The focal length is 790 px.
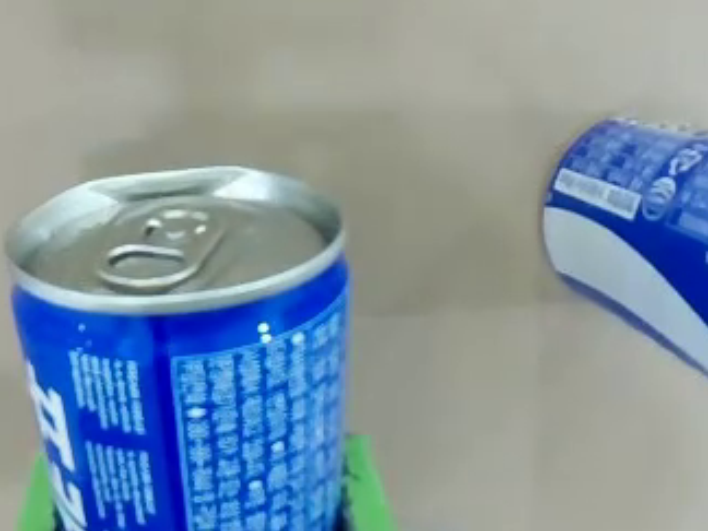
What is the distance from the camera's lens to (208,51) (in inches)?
7.05

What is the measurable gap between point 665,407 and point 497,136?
10.6 centimetres

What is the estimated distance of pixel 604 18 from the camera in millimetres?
200

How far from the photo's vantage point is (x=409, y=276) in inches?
8.06

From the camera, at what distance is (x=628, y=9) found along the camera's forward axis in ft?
0.658

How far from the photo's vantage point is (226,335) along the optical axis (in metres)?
0.106

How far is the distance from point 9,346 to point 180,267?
97mm

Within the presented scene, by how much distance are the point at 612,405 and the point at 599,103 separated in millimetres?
90

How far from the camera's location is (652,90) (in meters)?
0.208

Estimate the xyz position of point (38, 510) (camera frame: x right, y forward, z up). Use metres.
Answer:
(-0.058, 0.135, -0.047)

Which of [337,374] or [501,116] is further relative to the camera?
[501,116]

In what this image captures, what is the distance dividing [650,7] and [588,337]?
0.311 ft

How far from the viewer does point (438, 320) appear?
0.210m

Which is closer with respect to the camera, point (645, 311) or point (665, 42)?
point (645, 311)

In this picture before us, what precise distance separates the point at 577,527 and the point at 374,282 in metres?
0.113

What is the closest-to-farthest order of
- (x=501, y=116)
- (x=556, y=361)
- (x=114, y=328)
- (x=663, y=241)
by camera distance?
(x=114, y=328), (x=663, y=241), (x=501, y=116), (x=556, y=361)

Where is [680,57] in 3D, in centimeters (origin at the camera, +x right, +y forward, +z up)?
(9.5, 20.8, 5.8)

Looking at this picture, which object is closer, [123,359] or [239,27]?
[123,359]

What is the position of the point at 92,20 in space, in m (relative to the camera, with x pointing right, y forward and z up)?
(-0.060, 0.171, 0.058)

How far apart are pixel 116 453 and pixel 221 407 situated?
0.018 metres

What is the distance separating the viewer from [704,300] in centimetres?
13.9

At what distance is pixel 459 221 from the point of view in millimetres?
204

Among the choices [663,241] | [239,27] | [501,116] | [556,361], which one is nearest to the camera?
[663,241]
